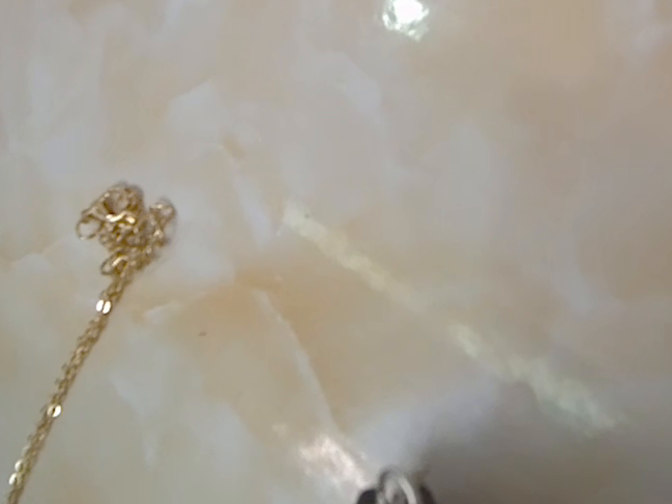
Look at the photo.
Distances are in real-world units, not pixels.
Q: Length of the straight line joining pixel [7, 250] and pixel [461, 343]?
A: 0.104 meters
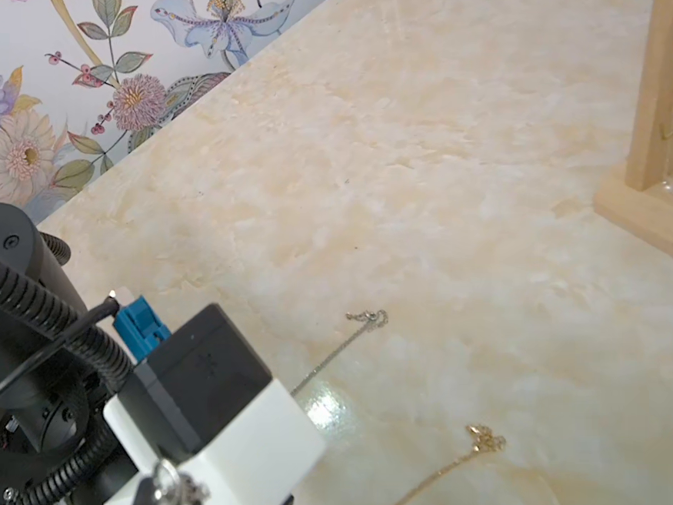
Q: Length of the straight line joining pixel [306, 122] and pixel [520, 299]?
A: 0.308 meters
